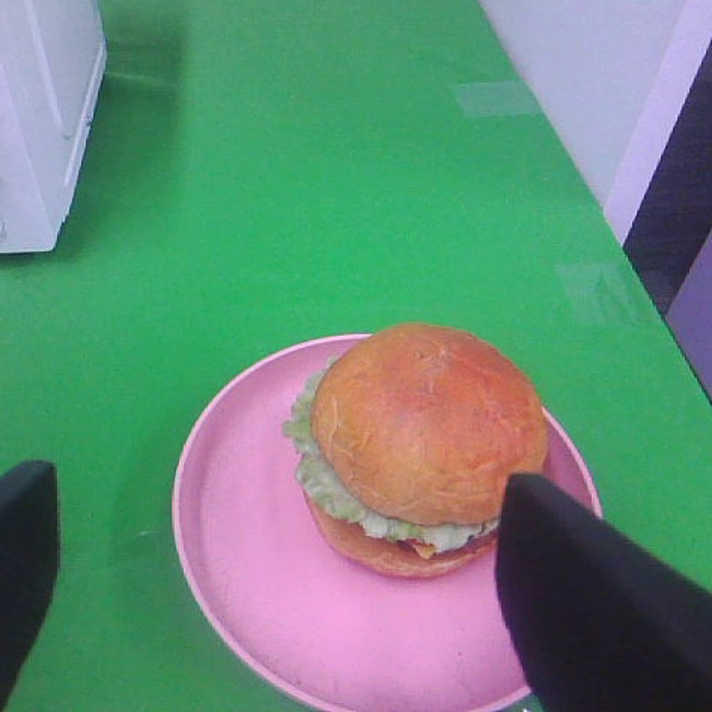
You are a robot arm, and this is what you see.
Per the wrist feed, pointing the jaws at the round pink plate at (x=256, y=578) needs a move down.
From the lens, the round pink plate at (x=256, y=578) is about 0.367 m away.
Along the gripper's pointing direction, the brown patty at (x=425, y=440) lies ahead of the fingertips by 0.172 m.
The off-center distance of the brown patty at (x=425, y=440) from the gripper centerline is 0.061 m right.
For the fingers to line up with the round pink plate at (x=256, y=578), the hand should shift 0.011 m left.
